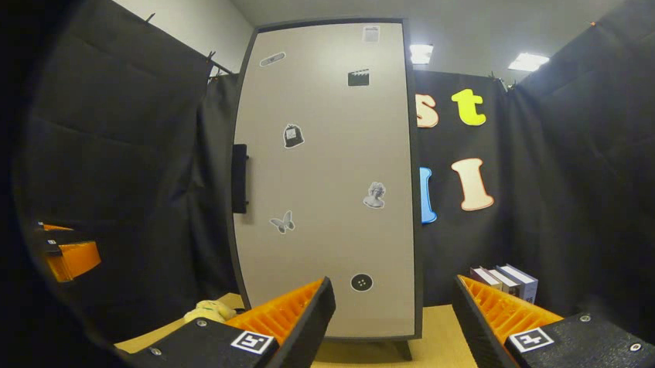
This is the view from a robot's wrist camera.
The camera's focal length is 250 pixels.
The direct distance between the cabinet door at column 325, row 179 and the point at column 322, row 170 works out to 2.0 cm.
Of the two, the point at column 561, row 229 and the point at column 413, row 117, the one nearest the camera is the point at column 413, row 117.
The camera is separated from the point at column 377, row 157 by 43.0 cm.
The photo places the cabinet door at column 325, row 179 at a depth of 44.9 cm.
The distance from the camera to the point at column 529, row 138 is 78.5 cm.
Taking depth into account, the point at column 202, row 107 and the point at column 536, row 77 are 177.7 cm apart.
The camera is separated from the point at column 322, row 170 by 45.2 cm.
